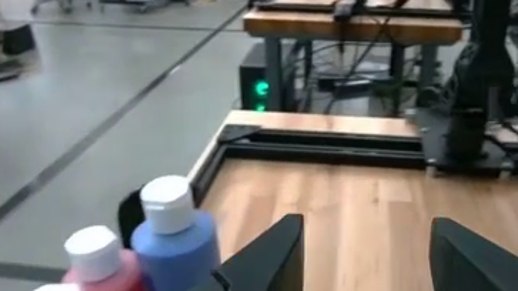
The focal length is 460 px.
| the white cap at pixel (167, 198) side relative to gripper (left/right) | left |
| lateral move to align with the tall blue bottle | 100 mm to the left |
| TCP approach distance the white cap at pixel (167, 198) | 141 mm |
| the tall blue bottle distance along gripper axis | 140 mm |
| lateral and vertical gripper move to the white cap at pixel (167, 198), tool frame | 100 mm to the left and 51 mm down |
